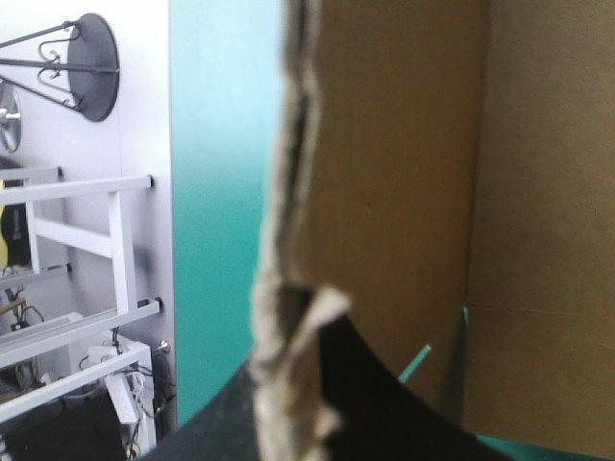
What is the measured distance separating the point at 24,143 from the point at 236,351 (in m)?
2.900

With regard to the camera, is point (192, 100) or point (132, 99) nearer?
point (192, 100)

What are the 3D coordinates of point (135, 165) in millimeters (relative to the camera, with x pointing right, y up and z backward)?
(-739, 181, -2091)

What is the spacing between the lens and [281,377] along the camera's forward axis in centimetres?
8.1

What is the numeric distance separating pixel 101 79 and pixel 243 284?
1.913m

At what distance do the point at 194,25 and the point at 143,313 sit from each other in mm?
1831

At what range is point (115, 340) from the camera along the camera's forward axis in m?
2.304

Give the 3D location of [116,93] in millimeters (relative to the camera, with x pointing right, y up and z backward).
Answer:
(-824, 501, -2110)

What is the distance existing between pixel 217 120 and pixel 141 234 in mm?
1732

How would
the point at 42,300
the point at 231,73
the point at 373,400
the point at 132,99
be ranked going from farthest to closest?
the point at 42,300 > the point at 132,99 > the point at 231,73 > the point at 373,400

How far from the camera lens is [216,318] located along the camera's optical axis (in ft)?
1.819

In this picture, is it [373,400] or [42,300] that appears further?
[42,300]

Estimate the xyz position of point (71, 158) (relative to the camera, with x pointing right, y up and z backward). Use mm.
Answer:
(-1207, 250, -2494)

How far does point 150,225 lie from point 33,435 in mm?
1050

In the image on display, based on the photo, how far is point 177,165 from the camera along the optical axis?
1.898 ft

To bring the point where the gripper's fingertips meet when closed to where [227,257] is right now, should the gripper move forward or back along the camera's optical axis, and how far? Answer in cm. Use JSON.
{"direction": "forward", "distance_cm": 40.9}

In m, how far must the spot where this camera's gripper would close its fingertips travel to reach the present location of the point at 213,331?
0.467

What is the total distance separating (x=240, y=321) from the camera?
1.718ft

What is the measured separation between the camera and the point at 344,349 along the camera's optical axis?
0.089m

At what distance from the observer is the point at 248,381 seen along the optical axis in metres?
0.081

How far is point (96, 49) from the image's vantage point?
2107 millimetres

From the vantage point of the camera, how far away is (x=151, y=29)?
75.06 inches

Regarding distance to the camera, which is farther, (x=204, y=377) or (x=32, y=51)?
(x=32, y=51)

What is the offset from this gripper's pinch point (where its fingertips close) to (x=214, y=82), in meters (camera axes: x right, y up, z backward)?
(-0.097, 0.167, -0.394)

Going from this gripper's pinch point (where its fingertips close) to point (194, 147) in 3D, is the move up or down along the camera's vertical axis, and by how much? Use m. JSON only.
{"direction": "up", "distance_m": 0.101}

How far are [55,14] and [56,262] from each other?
1342 mm

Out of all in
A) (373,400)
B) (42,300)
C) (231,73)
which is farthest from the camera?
(42,300)
